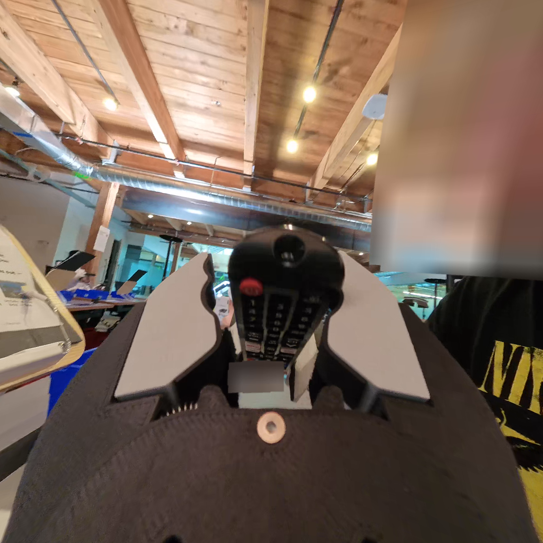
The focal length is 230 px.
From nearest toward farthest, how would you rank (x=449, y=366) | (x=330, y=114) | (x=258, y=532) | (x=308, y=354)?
(x=258, y=532), (x=449, y=366), (x=308, y=354), (x=330, y=114)

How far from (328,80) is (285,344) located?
3.178 m

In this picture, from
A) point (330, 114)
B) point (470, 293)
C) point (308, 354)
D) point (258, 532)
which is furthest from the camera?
point (330, 114)

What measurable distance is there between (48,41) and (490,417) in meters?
4.313

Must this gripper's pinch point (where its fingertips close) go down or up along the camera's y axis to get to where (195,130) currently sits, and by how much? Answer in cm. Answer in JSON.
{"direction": "up", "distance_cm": 216.1}

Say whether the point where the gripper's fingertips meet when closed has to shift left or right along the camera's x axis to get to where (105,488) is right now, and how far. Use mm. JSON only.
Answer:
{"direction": "left", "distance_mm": 31}

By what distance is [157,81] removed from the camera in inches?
109.37

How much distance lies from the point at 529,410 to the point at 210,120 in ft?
13.057

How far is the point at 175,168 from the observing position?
155.37 inches

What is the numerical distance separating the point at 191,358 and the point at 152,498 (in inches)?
1.23

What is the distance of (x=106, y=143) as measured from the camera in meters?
3.869

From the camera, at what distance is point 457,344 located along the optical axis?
0.348 meters

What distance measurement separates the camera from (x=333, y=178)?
4.042 meters

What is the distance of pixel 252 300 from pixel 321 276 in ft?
0.101

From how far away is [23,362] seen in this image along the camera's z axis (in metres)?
0.196

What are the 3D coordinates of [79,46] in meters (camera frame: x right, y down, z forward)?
(-2.100, -2.458, 2.486)

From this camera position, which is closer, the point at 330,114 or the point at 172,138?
the point at 330,114

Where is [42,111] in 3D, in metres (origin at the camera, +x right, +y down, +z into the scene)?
(-3.515, -2.467, 3.502)

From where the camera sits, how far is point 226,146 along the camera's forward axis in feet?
12.341

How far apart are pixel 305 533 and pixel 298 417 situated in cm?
1.7

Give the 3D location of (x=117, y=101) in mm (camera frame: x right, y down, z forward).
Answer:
(-2117, -2330, 3126)

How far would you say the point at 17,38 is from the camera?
7.674 feet

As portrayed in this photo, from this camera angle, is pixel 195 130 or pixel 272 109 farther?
pixel 195 130

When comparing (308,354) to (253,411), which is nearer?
(253,411)

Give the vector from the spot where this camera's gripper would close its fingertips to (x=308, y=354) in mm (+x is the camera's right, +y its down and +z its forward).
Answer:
(34, 87, 67)

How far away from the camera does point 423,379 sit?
2.46 inches

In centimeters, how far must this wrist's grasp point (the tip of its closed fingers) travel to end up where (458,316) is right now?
37.1
